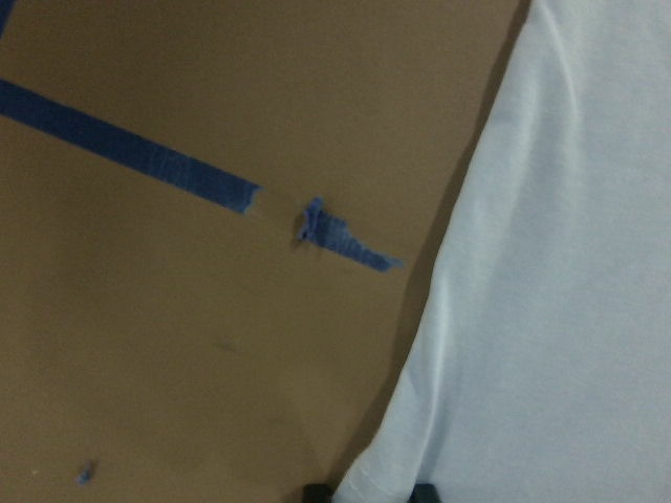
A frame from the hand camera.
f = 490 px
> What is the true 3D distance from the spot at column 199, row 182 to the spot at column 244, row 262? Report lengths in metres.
0.028 metres
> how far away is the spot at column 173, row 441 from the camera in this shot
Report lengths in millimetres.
150 millimetres
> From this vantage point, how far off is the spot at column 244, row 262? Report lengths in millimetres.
149 millimetres
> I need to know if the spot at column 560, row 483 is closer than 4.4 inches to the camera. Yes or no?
No
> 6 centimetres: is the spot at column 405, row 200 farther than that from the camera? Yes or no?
Yes
